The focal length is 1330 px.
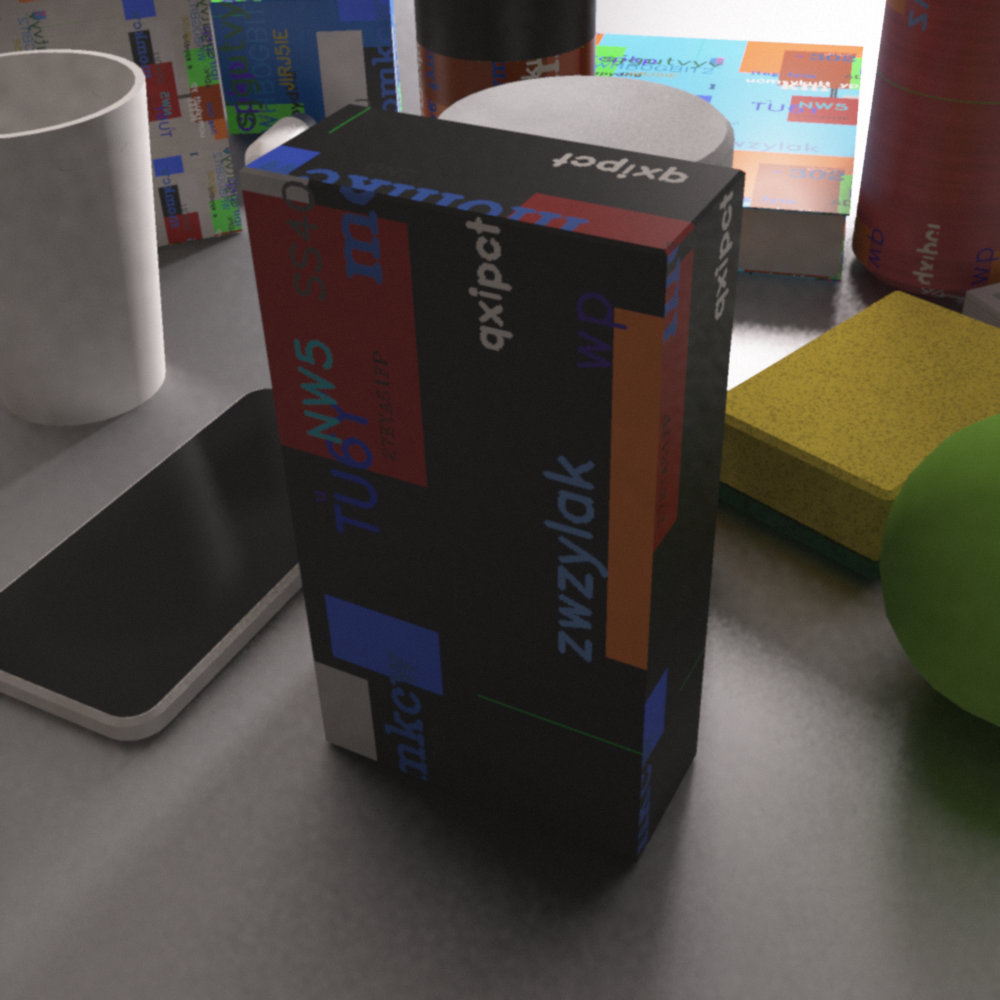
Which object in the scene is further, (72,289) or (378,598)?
(72,289)

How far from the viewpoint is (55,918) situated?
30.3 centimetres

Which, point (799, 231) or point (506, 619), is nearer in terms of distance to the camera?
point (506, 619)

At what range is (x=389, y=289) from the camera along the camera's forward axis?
0.251 m

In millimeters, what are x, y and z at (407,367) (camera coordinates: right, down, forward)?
(-18, -26, 259)

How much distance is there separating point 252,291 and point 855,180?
0.933 ft

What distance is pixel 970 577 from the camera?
0.997 feet

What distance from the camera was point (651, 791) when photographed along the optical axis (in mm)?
304

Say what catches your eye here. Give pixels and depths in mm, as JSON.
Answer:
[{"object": "phone", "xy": [158, 583], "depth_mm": 386}, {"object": "cup", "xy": [76, 239], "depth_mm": 426}]

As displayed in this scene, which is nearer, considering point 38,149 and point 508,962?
point 508,962

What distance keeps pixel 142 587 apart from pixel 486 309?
7.25 inches

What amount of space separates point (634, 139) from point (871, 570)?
0.490 feet

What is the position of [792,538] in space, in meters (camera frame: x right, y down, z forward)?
(0.089, 0.012, 0.407)

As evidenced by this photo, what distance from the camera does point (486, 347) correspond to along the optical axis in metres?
0.247

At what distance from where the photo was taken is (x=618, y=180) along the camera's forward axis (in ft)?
0.793

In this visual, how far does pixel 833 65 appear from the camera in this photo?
0.662 metres

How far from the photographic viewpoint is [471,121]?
0.327 m

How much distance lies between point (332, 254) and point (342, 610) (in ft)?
0.305
